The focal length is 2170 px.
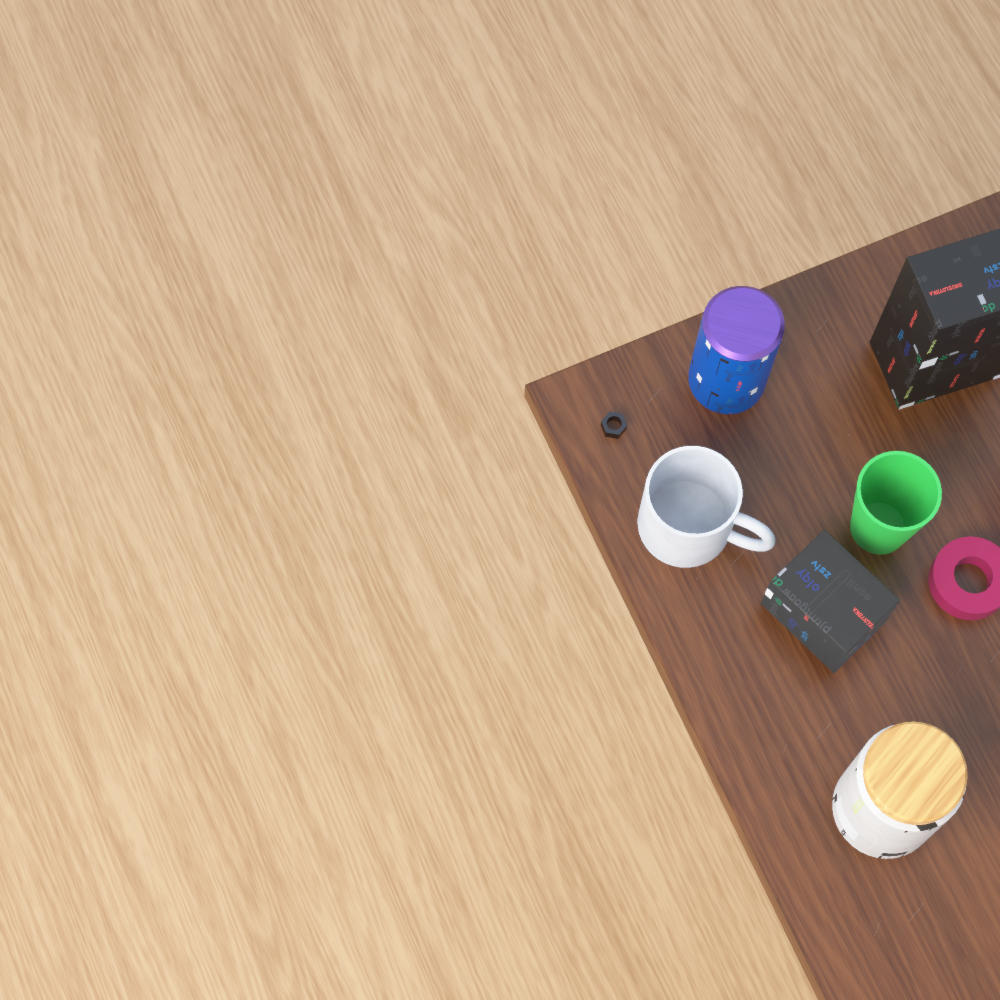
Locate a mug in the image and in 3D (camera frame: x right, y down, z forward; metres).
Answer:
[695, 509], at (0.163, 0.008, 1.803)

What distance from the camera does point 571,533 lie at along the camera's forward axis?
274.7cm

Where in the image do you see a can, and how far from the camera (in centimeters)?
(735, 349), 172.4 centimeters

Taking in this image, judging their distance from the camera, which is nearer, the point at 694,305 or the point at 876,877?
the point at 876,877

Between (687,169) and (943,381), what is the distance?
1173 mm

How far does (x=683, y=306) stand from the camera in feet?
9.369

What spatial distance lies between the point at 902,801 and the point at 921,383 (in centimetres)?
38.3

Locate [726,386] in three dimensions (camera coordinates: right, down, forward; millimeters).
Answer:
(186, -93, 1777)

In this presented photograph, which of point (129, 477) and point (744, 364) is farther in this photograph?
point (129, 477)

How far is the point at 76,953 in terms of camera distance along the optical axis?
2.559 meters

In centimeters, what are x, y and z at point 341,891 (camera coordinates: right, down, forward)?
(-18.9, 46.8, 259.0)

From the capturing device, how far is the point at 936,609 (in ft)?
5.847

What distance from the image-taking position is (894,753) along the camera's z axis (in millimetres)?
1600

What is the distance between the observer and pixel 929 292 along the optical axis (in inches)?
66.70

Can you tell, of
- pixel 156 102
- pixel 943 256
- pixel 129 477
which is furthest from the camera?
pixel 156 102

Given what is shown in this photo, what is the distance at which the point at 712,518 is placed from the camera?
1.801 meters

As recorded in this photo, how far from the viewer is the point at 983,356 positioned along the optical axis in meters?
1.784

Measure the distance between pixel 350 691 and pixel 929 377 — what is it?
1.089 m

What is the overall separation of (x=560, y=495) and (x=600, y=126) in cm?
53.6
